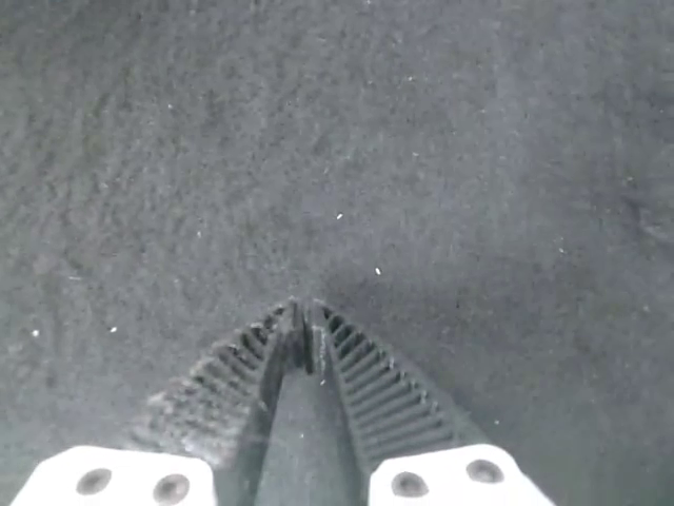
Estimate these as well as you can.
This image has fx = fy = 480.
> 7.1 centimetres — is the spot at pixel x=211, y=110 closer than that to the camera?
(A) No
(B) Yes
A
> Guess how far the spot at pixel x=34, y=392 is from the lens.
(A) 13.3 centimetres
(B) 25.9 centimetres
A
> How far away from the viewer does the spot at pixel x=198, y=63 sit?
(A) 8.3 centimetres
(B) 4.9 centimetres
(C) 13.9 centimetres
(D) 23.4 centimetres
C
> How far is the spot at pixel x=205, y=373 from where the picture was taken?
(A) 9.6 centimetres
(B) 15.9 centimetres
A
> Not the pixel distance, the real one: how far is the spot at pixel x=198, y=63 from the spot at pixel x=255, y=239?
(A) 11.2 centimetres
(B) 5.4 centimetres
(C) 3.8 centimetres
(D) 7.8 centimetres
B
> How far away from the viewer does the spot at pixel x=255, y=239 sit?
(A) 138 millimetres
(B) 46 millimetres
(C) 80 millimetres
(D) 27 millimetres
A
